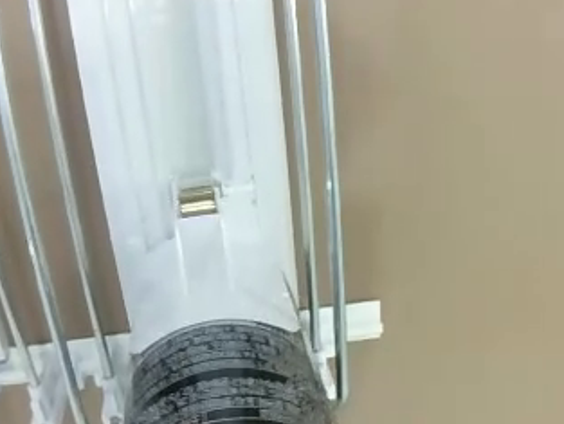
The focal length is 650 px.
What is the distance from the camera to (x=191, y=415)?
0.130m

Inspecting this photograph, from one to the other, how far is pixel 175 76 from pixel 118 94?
20mm

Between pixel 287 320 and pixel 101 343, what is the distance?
10.0 cm

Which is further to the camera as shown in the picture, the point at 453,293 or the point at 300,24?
the point at 453,293

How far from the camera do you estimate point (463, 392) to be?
0.283 m

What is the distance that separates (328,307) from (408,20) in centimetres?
11.3

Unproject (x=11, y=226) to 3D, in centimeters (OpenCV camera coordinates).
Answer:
(-9.8, 0.4, 22.4)

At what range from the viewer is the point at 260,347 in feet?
0.500

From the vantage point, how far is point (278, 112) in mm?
222

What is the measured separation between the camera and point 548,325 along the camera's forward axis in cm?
27.6

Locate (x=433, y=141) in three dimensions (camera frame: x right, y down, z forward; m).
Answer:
(0.056, -0.027, 0.239)

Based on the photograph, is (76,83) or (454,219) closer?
(76,83)

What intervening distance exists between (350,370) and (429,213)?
2.94 inches

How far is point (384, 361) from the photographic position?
0.888ft

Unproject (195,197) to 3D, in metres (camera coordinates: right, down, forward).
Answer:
(-0.028, -0.005, 0.214)

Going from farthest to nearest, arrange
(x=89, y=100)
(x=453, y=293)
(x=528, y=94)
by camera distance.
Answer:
(x=453, y=293), (x=528, y=94), (x=89, y=100)

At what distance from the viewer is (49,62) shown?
0.206m

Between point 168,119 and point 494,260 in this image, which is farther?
point 494,260

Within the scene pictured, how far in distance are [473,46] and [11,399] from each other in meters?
0.231

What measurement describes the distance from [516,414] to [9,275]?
237 millimetres

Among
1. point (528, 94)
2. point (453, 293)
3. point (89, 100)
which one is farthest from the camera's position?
point (453, 293)

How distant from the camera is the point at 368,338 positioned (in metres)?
0.266

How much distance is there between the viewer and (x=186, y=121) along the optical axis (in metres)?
0.217
